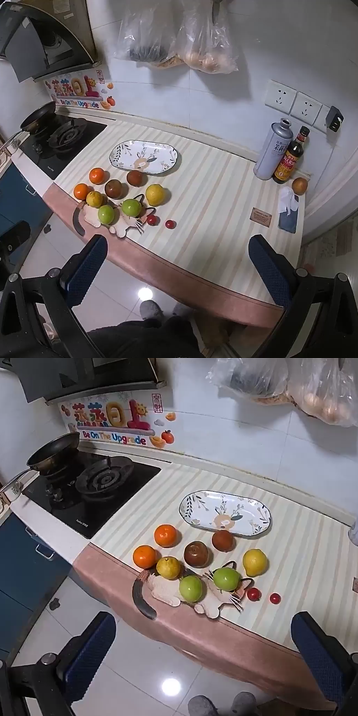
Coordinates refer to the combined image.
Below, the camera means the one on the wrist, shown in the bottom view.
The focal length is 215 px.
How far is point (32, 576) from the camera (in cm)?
105.9
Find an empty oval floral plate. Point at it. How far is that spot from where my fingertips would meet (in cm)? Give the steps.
Where the fingertips would meet: pixel (201, 606), depth ≈ 13.1 cm
Empty oval floral plate: pixel (224, 513), depth ≈ 64.8 cm
Forward = object depth − fingertip depth = 64.8 − 13.1 = 51.7 cm
Right of the fingertips ≈ 6.9 cm
Down from the fingertips ≈ -14.7 cm
Straight-line distance = √(forward² + right² + down²) = √(51.7² + 6.9² + (-14.7)²) = 54.2 cm
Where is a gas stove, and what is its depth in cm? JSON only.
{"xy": [88, 490], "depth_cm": 71.3}
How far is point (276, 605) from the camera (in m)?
0.486
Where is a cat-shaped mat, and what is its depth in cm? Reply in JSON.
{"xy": [201, 596], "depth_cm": 50.6}
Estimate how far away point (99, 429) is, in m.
0.869
